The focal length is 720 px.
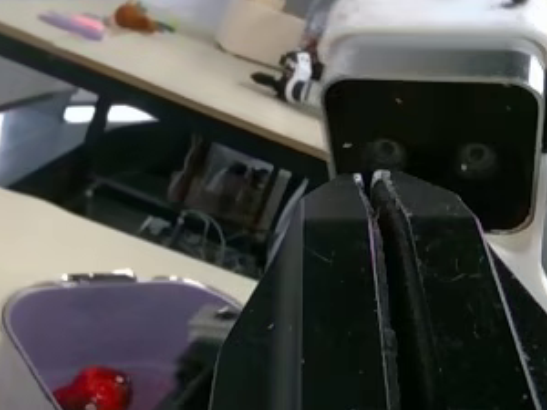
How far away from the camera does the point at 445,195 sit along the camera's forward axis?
3.23 inches

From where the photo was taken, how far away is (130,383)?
0.406 metres

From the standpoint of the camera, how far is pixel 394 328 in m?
0.067

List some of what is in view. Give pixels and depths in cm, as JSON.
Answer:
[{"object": "purple colander", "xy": [112, 390], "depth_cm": 39.0}]

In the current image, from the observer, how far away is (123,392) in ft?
1.294

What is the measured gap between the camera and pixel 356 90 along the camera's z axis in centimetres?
14.0

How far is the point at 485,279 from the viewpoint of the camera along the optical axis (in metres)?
0.068

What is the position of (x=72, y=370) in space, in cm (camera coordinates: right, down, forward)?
(-11.2, 9.2, 41.2)

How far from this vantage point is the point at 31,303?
15.03 inches

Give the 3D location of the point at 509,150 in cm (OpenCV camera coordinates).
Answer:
(4.6, -1.1, 13.8)

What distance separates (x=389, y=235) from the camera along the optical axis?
0.076 meters
